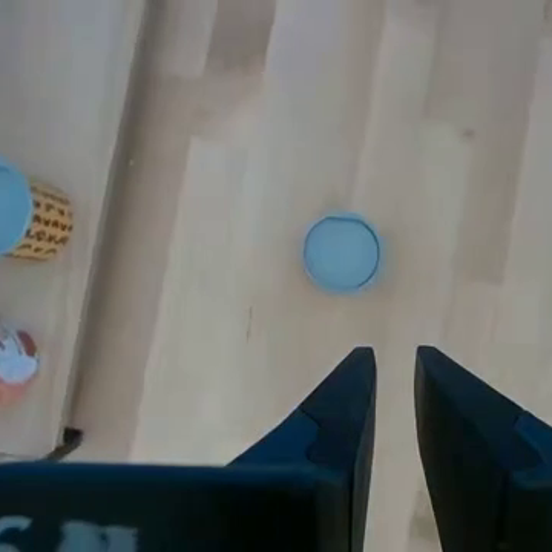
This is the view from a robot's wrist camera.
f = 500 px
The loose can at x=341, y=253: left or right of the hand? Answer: Left, judging by the image.
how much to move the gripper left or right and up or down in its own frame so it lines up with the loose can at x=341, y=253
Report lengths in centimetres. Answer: Move 1.4cm to the left and 5.9cm down.
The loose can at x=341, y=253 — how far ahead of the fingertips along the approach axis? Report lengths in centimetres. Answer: I'd say 28.1cm.
